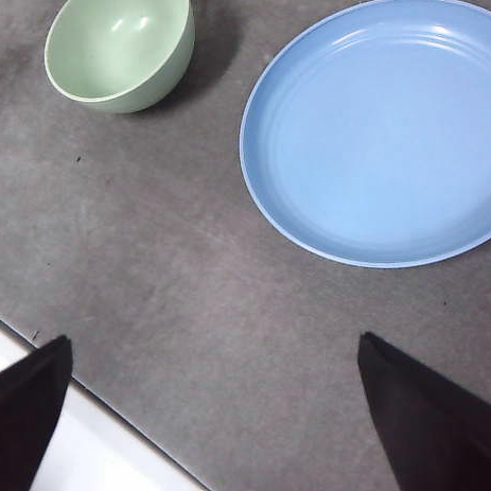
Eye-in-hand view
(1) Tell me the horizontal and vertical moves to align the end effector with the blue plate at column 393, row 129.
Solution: right: 12.6 cm / up: 1.9 cm
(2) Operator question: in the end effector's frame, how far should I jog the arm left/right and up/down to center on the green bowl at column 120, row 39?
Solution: left: 9.0 cm / up: 8.0 cm
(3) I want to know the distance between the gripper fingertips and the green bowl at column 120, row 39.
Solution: 40.4 cm
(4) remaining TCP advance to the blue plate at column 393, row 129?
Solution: 24.0 cm
